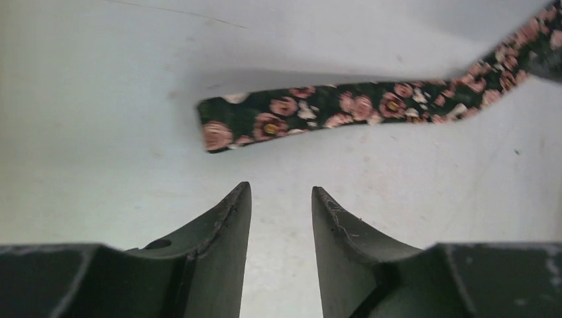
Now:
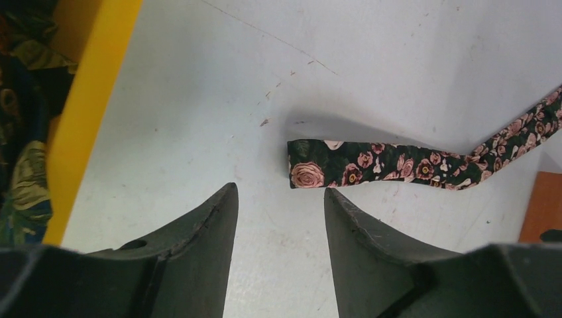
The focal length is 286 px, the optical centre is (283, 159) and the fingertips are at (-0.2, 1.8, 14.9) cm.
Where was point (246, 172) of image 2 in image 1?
[165, 148]
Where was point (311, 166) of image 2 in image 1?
[212, 125]
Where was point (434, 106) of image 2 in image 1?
[391, 32]
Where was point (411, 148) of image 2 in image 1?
[362, 84]
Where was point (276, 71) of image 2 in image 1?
[169, 42]
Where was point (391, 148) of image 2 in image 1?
[326, 88]
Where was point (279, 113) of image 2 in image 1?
[186, 83]
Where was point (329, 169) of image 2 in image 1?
[235, 124]
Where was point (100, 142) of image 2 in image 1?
out of view
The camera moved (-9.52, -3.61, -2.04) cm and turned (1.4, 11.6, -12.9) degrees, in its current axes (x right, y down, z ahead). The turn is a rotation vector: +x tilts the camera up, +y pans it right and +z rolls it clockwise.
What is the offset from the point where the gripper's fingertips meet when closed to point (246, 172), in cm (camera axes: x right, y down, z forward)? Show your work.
Match in image 1: (165, 148)
Lens distortion: small
Without the rotation = (165, 148) rotated by (-1.4, -11.6, 12.9) degrees = (96, 118)
Disparity in x = 96 - 246 = -150 px
Pixels from centre = 96 - 283 = -187 px
Depth = (focal length · move right - pixels from centre · move ahead) / disparity = (286 · (-9.52) - (-187) · (-2.04)) / (-150) = (-2722.72 - 381.48) / (-150) = -3104.2 / (-150) = 20.7 cm
Right of the camera = (x - centre x) · depth / focal length = (246 - 283) · 20.7 / 286 = -2.7 cm
Down from the camera = (y - centre y) · depth / focal length = (172 - 159) · 20.7 / 286 = 0.9 cm
From the fingertips = (right, down, depth) - fingertips = (-2.7, 0.9, 20.7) - (-0.2, 1.8, 14.9) = (-2.5, -0.9, 5.8) cm
Is that point where the fingertips would close? no
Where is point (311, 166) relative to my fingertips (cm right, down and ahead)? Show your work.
Match in image 1: (212, 125)
Lens distortion: small
Without the rotation = (212, 125) rotated by (-1.4, -11.6, 12.9) degrees = (157, 107)
Disparity in x = 157 - 311 = -154 px
Pixels from centre = 157 - 283 = -126 px
Depth = (focal length · move right - pixels from centre · move ahead) / disparity = (286 · (-9.52) - (-126) · (-2.04)) / (-154) = (-2722.72 - 257.04) / (-154) = -2979.76 / (-154) = 19.3 cm
Right of the camera = (x - centre x) · depth / focal length = (311 - 283) · 19.3 / 286 = 1.9 cm
Down from the camera = (y - centre y) · depth / focal length = (166 - 159) · 19.3 / 286 = 0.5 cm
From the fingertips = (right, down, depth) - fingertips = (1.9, 0.5, 19.3) - (-0.2, 1.8, 14.9) = (2.1, -1.3, 4.4) cm
Is that point where the fingertips would close? no
